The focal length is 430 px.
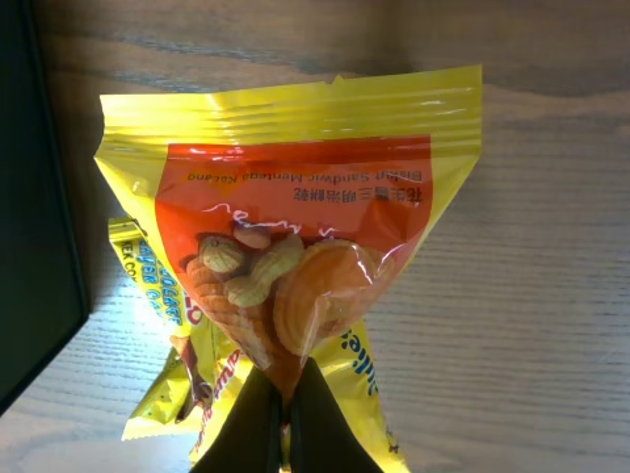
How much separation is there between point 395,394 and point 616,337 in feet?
0.344

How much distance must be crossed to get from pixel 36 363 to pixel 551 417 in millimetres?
248

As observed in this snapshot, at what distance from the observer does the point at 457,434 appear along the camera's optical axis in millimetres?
233

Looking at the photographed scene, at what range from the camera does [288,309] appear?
0.268ft

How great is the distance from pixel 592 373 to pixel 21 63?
0.288 m

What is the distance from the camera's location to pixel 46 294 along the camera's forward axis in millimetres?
178

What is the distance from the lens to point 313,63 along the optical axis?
16.7 centimetres

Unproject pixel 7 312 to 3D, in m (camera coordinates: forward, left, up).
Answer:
(0.154, 0.119, -0.029)

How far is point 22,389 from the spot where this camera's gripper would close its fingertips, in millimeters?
133

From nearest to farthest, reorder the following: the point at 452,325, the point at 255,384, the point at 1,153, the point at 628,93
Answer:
the point at 255,384 < the point at 1,153 < the point at 628,93 < the point at 452,325

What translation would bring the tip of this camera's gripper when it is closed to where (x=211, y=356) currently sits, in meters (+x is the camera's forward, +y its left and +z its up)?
(0.089, 0.037, -0.018)

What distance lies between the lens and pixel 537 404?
0.224m

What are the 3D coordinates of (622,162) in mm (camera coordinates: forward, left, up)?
(178, -121, 29)

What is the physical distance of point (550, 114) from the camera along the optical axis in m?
0.172

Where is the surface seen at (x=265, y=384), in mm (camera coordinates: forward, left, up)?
(78, 9, -27)

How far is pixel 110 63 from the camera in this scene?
16.8 cm

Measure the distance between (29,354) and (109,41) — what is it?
13.3 centimetres

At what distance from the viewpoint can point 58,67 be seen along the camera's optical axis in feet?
0.554

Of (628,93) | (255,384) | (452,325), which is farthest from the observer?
(452,325)

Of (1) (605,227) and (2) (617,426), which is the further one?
(2) (617,426)

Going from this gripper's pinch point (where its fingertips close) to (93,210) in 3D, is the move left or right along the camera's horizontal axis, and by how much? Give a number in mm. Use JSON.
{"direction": "left", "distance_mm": 96}

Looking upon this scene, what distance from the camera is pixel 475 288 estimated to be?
201 mm

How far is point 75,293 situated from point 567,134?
229 mm

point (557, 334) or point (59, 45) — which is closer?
point (59, 45)

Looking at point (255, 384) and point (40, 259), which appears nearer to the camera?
point (255, 384)

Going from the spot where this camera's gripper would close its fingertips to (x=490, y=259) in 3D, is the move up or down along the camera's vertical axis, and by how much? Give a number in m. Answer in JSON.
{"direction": "up", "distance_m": 0.024}

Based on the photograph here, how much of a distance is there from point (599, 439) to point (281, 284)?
9.13 inches
